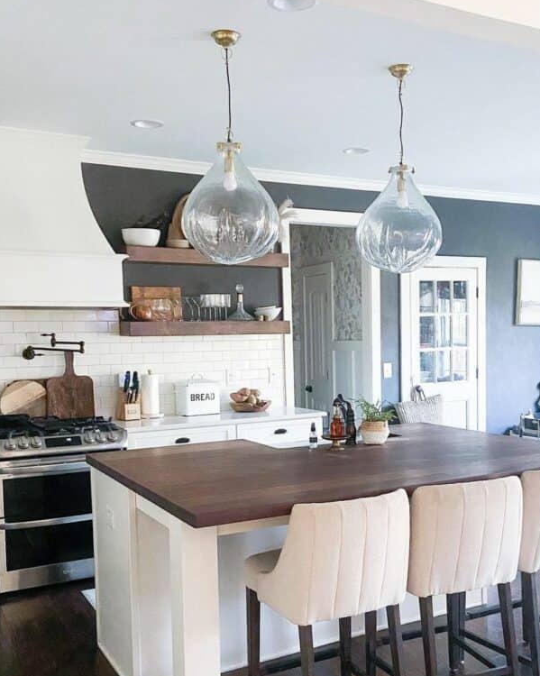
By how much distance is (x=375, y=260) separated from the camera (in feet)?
11.3

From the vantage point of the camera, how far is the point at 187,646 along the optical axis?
2383 mm

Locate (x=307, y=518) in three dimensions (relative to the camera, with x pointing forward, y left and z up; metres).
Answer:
(2.26, -0.12, -0.56)

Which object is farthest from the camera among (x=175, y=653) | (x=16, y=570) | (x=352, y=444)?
(x=16, y=570)

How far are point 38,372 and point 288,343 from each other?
1875mm

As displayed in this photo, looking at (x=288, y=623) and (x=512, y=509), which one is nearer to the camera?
(x=512, y=509)

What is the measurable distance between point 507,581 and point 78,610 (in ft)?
7.74

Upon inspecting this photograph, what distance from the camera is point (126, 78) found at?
3.63 meters

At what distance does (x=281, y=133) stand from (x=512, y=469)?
267cm

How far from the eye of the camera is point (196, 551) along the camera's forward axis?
2.40 meters

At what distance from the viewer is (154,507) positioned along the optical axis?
2.69 m

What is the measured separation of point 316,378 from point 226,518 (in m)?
4.91

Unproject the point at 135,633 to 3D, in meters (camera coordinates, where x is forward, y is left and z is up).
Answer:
(2.90, 0.53, -1.16)

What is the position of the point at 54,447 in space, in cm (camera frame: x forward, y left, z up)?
(430, 124, -63)

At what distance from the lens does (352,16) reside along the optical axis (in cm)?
291

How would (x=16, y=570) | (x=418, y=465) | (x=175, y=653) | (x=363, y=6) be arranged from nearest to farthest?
(x=363, y=6) → (x=175, y=653) → (x=418, y=465) → (x=16, y=570)

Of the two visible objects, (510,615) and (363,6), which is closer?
(363,6)

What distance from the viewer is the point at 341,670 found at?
2.84m

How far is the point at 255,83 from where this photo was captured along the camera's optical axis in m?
3.70

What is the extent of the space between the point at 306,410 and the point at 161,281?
140cm

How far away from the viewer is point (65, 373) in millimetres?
4945

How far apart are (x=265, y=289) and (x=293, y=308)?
199 centimetres

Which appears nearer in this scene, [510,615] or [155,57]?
[510,615]
